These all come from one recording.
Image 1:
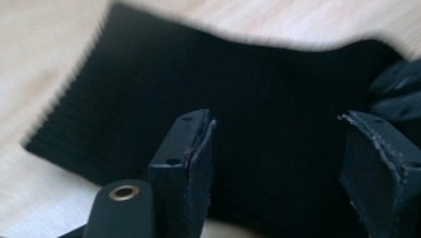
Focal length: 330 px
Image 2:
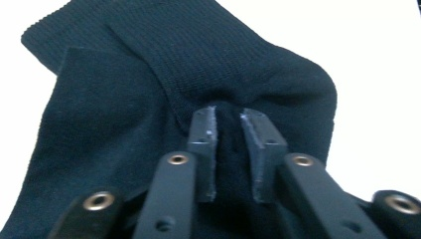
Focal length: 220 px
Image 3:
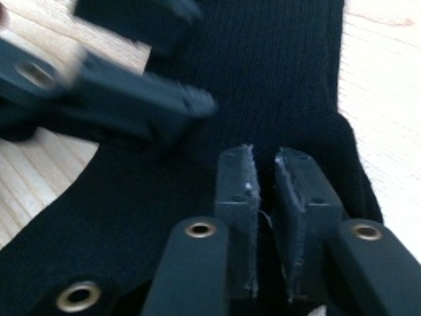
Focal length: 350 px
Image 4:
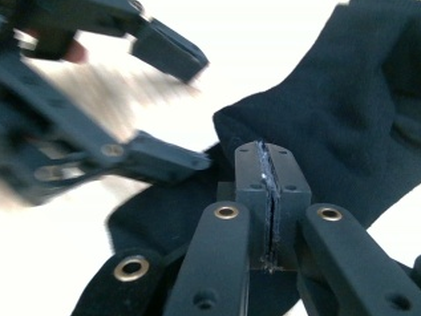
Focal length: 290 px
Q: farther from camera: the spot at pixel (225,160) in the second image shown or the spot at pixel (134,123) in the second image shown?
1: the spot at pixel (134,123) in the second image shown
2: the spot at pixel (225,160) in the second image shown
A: 1
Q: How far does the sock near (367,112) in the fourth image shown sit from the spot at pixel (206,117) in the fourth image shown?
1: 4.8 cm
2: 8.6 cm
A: 2
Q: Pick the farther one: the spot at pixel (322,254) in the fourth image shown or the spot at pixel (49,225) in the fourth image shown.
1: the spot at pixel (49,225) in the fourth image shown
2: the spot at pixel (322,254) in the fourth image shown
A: 1
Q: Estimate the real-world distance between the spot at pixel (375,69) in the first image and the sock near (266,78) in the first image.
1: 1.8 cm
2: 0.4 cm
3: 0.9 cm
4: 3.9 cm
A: 4
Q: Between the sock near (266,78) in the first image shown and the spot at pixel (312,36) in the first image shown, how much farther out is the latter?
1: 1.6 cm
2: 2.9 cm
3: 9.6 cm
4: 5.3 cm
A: 2
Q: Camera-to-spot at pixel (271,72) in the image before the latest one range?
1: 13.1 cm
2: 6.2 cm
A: 1
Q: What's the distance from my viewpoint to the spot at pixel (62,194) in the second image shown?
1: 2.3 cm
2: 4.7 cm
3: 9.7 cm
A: 3
